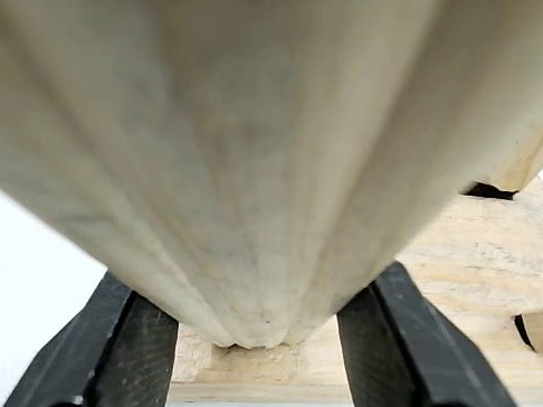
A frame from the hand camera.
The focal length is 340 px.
1. Is the point at column 1, row 262 further back in the scene than the point at column 7, row 104? Answer yes or no.
yes
2. Give me the direct distance from the point at column 73, row 343 to the point at column 431, row 18.
~0.070 metres
3. quick check: the point at column 73, row 343 or the point at column 516, row 331 closer to cam?
the point at column 73, row 343
4. Is the point at column 431, row 18 nearer to the camera than the point at column 497, row 256, or the other way round?
the point at column 431, row 18
5. what is distance of the point at column 15, row 334 to the camera
~0.133 metres
